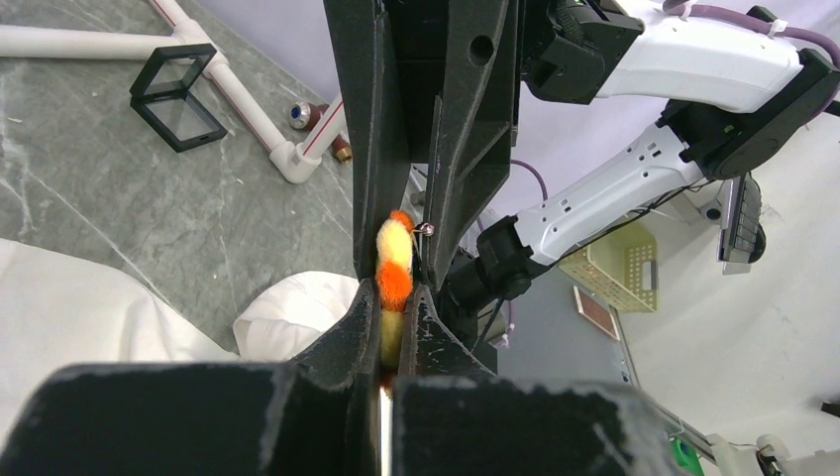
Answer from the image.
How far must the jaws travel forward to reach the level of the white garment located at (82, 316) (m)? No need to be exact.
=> 0.07 meters
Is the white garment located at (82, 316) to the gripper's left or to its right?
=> left
